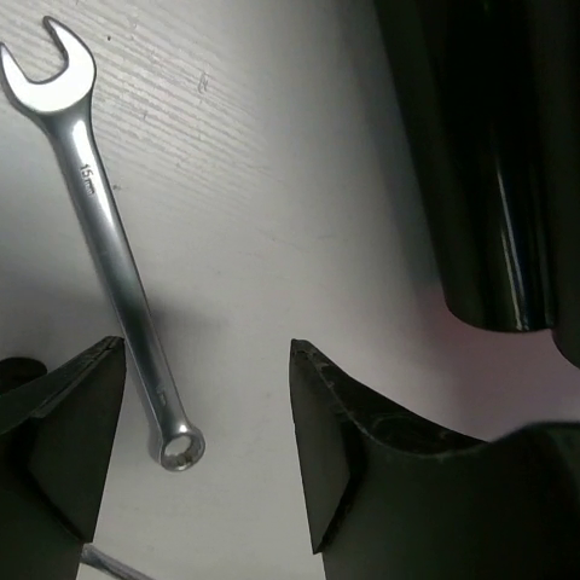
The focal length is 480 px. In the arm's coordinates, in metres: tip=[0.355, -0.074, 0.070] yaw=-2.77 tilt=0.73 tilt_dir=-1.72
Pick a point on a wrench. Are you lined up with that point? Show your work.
Wrench: at (58, 102)
Spot straight below the gripper: (156, 302)
Gap right in the image ≈ -0.033 m
Gap up in the image ≈ 0.077 m
Image right, in the arm's axes = (cos(yaw), sin(yaw)) = (cos(-2.77), sin(-2.77)) = (-0.932, -0.363)
Image up, in the arm's axes = (-sin(yaw), cos(yaw)) = (0.363, -0.932)
Move = gap right · image right + gap up · image up = -0.033 · (-0.932, -0.363) + 0.077 · (0.363, -0.932) = (0.059, -0.060) m
Target = tip + move = (0.355, -0.074) + (0.059, -0.060) = (0.414, -0.134) m
Distance to move = √(0.059² + (-0.060)²) = 0.084 m
Lined up (within 0.02 m)? 0.084 ≥ 0.02, so no
